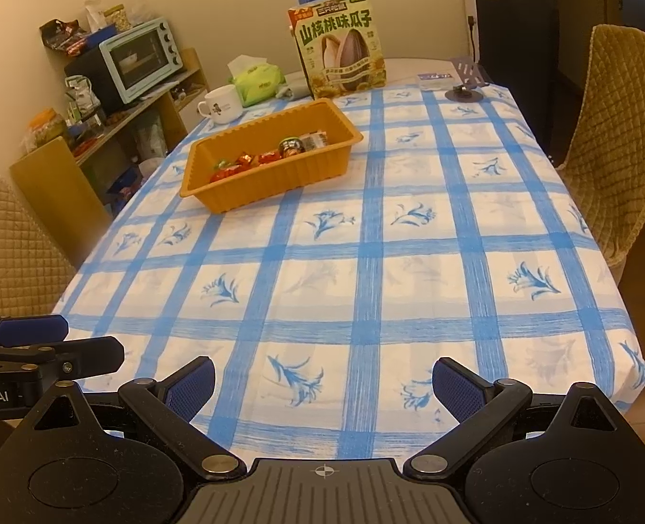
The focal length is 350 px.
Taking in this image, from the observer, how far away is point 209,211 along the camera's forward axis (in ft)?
1.80

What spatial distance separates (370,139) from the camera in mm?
607

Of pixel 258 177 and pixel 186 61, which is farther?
pixel 186 61

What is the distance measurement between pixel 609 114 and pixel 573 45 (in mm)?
2261

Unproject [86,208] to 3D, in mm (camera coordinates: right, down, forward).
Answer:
(-793, -188, 1001)

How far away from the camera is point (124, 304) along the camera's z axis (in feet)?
1.45

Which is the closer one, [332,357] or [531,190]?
[332,357]

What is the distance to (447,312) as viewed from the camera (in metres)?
0.33

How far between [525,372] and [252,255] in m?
0.34

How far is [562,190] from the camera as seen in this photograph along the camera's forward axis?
41.9 cm

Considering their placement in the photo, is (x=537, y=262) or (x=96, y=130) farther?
(x=96, y=130)

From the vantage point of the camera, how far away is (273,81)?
885mm

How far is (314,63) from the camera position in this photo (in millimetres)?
724

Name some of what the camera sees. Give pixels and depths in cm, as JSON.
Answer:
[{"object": "orange plastic tray", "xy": [273, 183], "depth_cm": 51.6}, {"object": "blue checked cloth", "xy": [372, 256], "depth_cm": 40.5}]

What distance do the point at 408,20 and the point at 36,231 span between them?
157.9 centimetres

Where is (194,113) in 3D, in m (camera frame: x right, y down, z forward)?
(-0.588, -0.687, 1.472)

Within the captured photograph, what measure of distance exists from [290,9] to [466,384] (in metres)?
0.79

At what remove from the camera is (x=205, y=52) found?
1422mm
